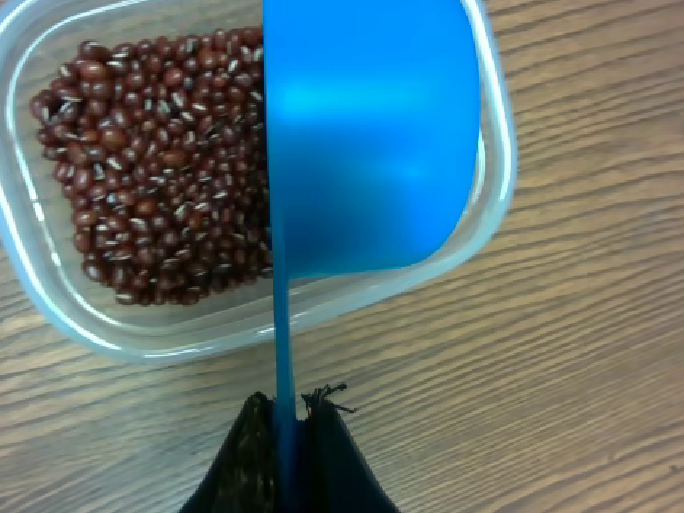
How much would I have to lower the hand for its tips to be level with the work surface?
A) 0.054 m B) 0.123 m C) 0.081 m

B

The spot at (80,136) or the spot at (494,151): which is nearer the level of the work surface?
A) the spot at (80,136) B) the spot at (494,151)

A

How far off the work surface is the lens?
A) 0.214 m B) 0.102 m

A

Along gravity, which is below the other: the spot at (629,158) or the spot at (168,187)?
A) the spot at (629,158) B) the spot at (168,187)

A

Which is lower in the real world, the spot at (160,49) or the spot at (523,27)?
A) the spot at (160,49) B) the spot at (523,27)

B

